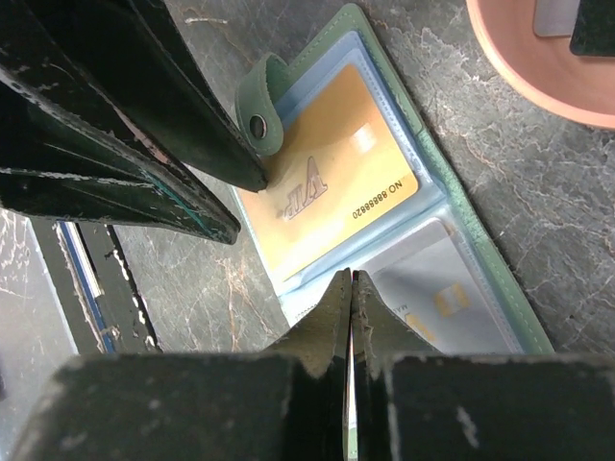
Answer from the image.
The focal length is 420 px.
In the left-right direction, the orange credit card near (342,178) is displaced from the claw by 0.004 m left.
Of the green cover near (272,76) and the card holder near (473,316), the fingertips are closer to the card holder.
The fingertips would draw even with the orange credit card near (342,178) after a forward move of 0.035 m.
